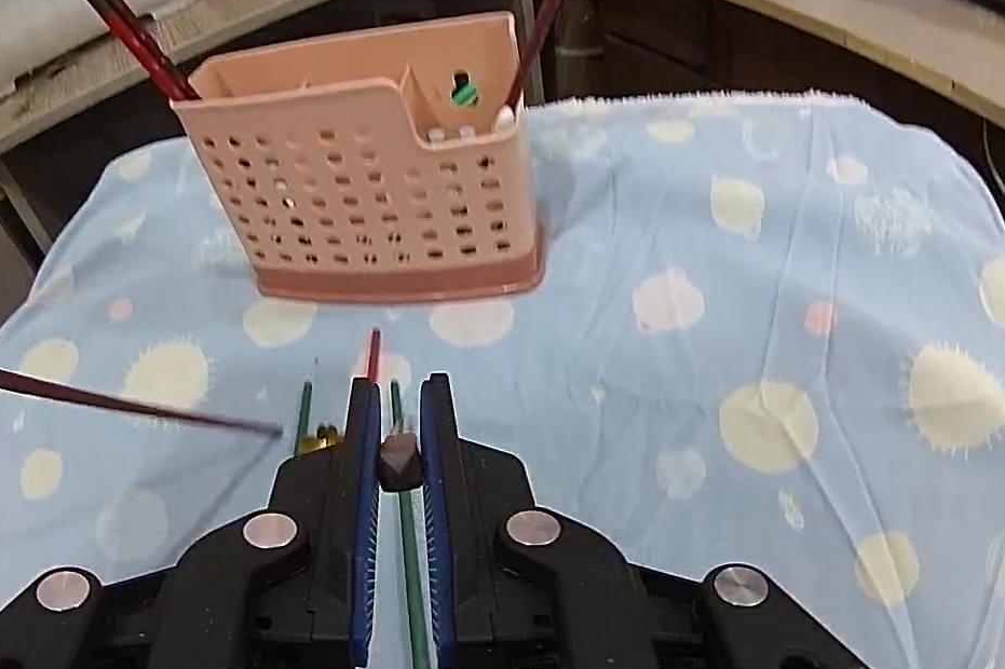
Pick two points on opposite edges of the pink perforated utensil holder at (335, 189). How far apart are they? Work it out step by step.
Physical size ≈ 16.1 cm
Opposite edges: (340, 35), (374, 303)
Size in pixels = sqrt((374 - 340)^2 + (303 - 35)^2) = 270 px
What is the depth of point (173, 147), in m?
0.59
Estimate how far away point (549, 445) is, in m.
0.31
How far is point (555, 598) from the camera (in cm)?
6.5
